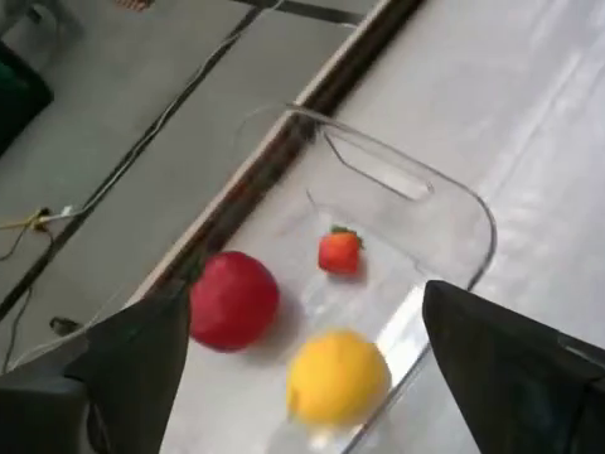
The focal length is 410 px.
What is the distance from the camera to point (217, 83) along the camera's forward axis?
1.84m

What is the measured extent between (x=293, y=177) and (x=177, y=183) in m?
1.38

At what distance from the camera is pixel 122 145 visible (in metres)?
1.85

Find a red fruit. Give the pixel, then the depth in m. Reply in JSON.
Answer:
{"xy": [235, 299], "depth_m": 0.284}

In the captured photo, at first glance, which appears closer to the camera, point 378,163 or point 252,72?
point 378,163

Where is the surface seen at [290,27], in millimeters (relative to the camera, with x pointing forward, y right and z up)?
(1848, -57, 902)

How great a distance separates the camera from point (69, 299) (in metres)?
1.55

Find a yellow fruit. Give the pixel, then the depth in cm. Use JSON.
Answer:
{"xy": [338, 376], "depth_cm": 25.1}

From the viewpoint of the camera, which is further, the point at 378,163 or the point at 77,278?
the point at 77,278

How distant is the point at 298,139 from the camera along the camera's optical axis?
15.10 inches

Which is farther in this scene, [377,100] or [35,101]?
[35,101]

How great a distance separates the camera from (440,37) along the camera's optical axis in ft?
1.29

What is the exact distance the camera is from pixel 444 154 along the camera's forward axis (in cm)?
33.6

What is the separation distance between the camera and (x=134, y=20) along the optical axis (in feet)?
7.63

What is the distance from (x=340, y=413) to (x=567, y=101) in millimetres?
284

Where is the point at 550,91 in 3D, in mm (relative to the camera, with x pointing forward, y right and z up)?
(333, 192, 106)

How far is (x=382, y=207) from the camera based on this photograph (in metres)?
0.33

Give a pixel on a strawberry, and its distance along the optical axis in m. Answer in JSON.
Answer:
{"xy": [338, 250], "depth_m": 0.310}

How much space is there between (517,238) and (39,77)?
268.4 centimetres

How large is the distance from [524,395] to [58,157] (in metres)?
2.31
